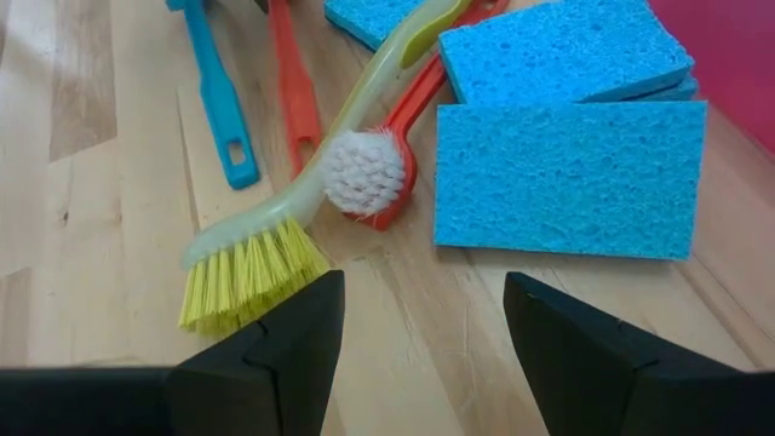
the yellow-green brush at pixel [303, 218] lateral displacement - Left: 5.0 centimeters
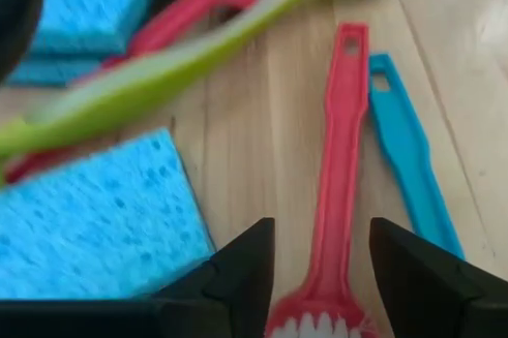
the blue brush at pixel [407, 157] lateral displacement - Right: 4.1 centimeters
